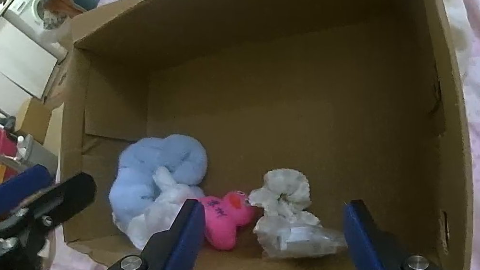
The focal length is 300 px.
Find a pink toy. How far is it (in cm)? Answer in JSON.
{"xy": [226, 216], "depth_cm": 20.4}
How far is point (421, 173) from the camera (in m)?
0.182
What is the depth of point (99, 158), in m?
0.241
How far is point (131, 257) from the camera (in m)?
0.076
